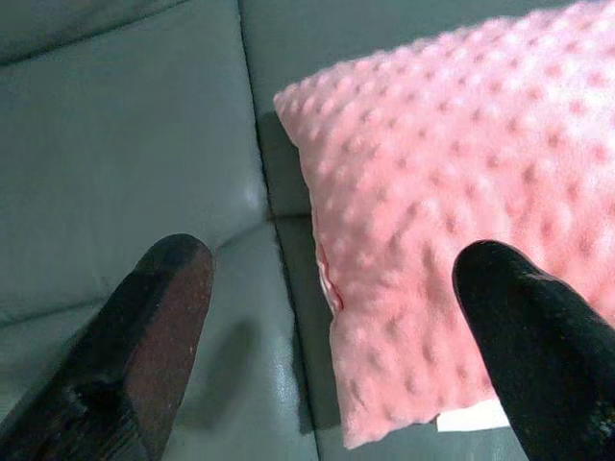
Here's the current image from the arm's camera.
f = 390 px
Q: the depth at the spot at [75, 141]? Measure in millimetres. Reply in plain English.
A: It's 371 mm away.
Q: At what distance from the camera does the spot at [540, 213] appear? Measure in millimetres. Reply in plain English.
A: The spot at [540, 213] sits about 182 mm away.
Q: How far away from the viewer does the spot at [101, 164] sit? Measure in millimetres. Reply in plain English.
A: It's 358 mm away.
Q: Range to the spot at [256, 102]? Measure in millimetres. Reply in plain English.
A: Its depth is about 369 mm.
